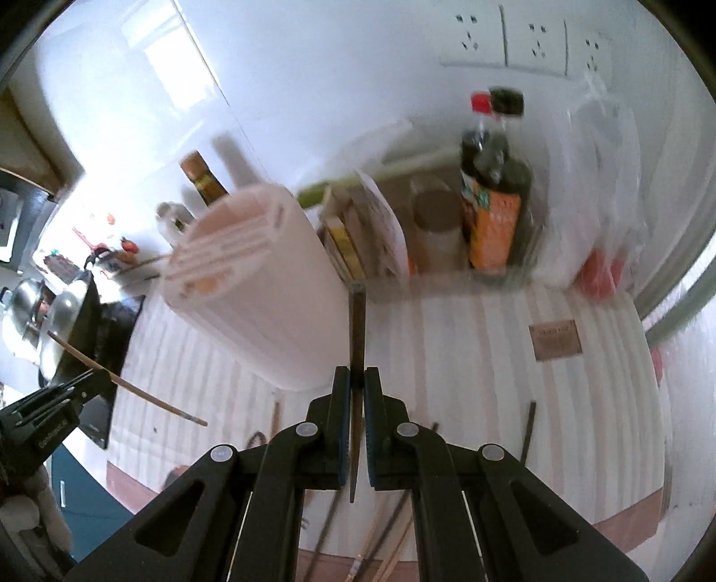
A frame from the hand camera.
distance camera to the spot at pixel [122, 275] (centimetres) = 57.4
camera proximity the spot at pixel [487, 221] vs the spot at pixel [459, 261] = spot at pixel [487, 221]
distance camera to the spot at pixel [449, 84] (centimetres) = 23.5
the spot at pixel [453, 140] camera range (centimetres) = 30.5
